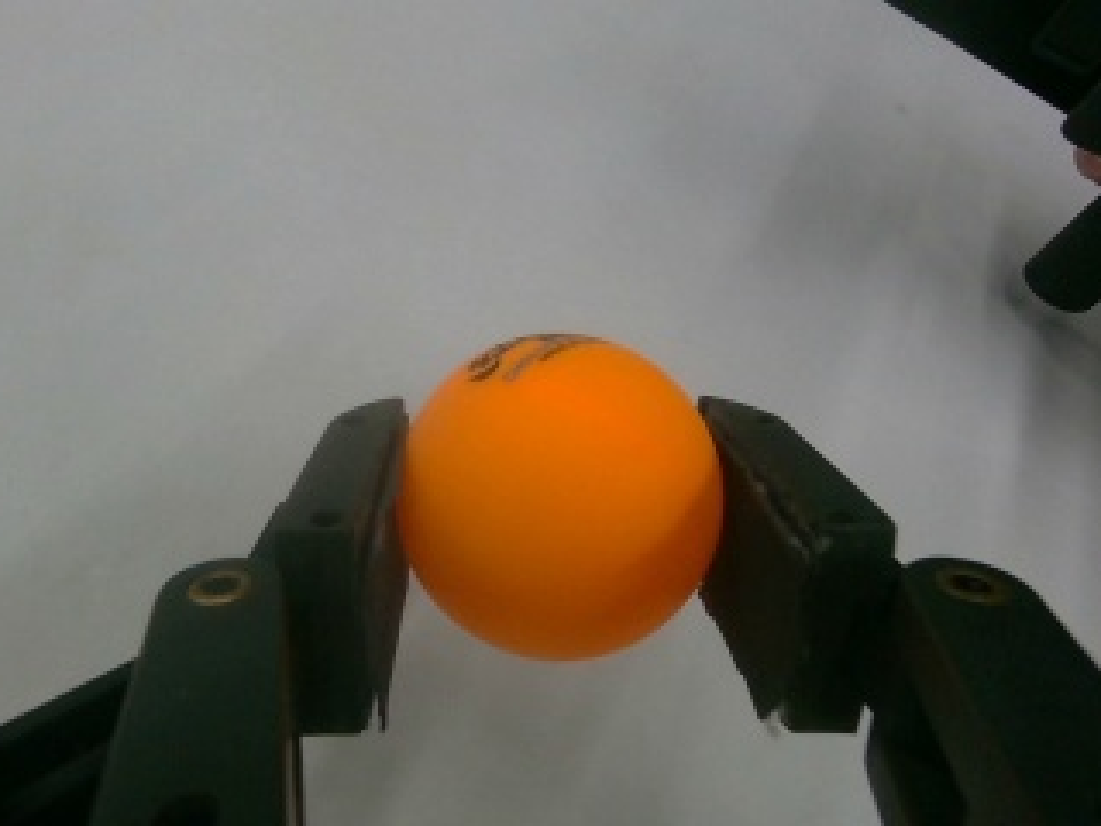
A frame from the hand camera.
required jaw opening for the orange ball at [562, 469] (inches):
1.3
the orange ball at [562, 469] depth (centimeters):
7.1
